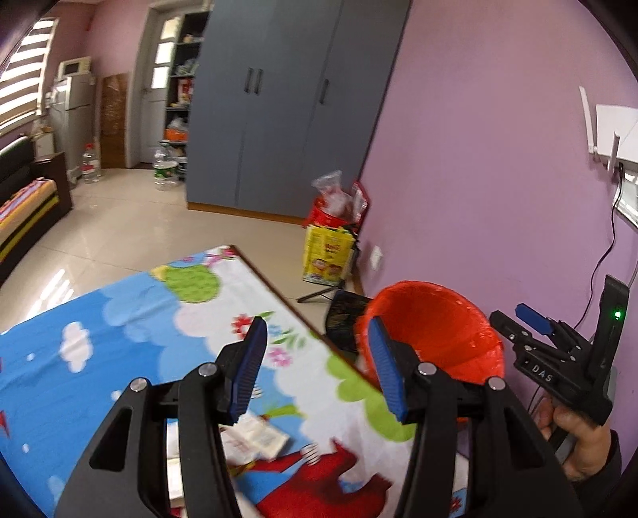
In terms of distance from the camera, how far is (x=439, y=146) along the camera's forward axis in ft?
2.319

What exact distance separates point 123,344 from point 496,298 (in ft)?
2.209

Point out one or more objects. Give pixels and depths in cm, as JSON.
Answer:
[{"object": "orange bin", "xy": [435, 331], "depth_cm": 45.6}, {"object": "cartoon-printed tabletop", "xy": [120, 319], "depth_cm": 25.8}]

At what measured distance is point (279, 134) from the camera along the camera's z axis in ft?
4.518

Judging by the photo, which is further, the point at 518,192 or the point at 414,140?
the point at 414,140

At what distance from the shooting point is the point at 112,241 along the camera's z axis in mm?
1186

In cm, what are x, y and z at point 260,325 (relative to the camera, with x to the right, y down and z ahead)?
(-2.7, 3.0, 11.0)

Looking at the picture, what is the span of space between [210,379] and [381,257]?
109.2 centimetres

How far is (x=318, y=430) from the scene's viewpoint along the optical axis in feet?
0.734

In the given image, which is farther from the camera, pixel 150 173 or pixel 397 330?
pixel 150 173

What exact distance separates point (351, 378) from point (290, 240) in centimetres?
138.9

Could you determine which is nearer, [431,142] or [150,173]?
[431,142]

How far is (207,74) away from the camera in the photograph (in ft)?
3.497

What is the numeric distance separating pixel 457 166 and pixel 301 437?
2.477 ft

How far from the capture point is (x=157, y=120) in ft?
6.769

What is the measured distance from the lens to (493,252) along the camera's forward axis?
45.7 cm

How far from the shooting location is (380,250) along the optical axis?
1121 millimetres

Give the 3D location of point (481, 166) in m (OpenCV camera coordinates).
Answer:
(0.430, -0.251, 0.505)
